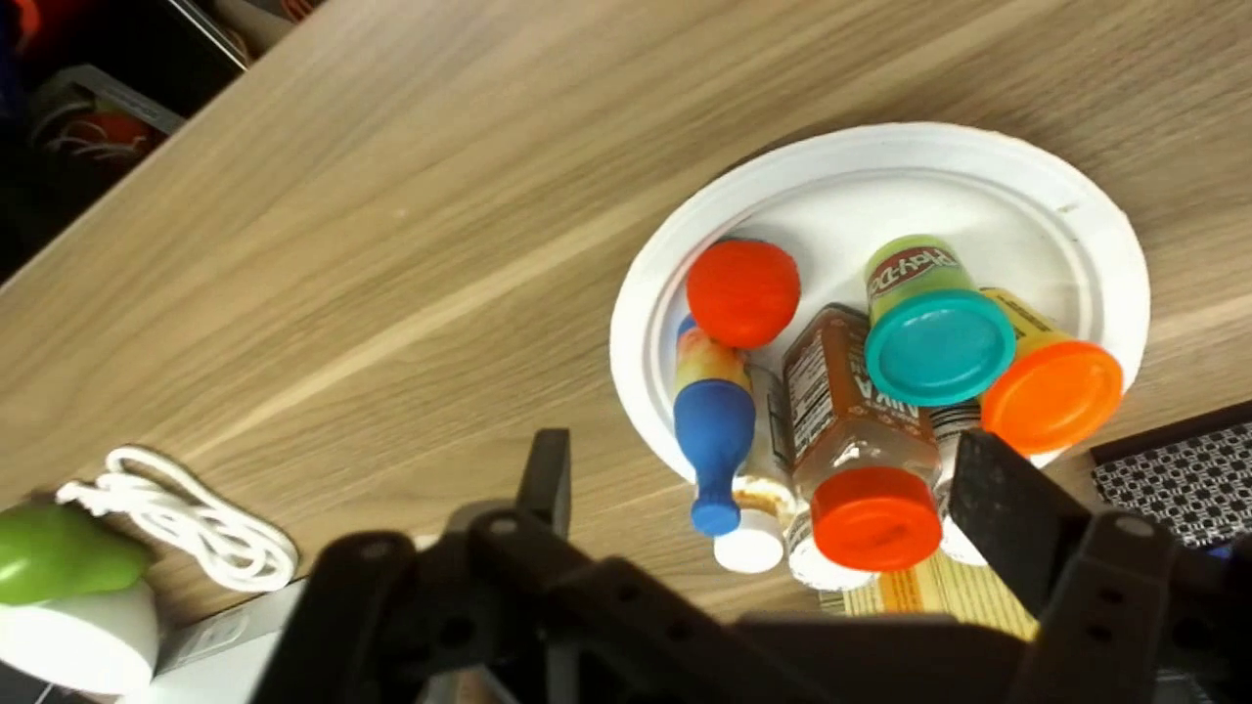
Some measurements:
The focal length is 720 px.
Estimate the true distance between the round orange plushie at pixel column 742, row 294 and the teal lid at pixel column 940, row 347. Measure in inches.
About 2.8 in.
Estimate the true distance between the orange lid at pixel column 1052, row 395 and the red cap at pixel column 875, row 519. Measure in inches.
About 3.4 in.
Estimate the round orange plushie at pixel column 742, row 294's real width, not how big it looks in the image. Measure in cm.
4.3 cm wide.
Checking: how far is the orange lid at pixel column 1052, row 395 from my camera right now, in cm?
It's roughly 26.1 cm from the lens.
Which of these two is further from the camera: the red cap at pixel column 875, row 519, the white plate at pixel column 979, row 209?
The white plate sits farther back.
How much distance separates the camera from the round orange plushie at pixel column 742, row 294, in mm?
That's 270 mm.
